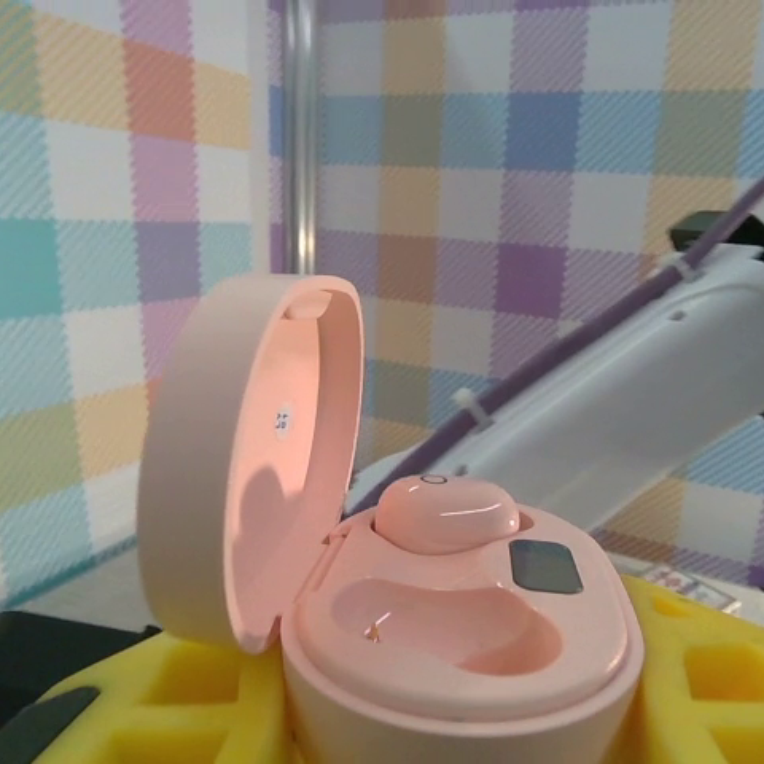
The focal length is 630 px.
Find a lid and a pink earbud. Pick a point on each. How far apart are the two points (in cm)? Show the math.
Lid: at (288, 444), depth ≈ 9.3 cm
Pink earbud: at (427, 513), depth ≈ 8.4 cm
Offset in the image plane ≈ 2.3 cm
Depth offset = 9.3 − 8.4 = 0.9 cm
Distance = √(offset in the image plane² + depth offset²) = √(2.3² + 0.9²) = 2.5 cm
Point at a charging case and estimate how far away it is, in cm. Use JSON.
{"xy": [420, 656], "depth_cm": 5.8}
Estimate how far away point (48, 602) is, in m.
0.575
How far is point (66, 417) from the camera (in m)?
0.620
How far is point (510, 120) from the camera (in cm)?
75.6
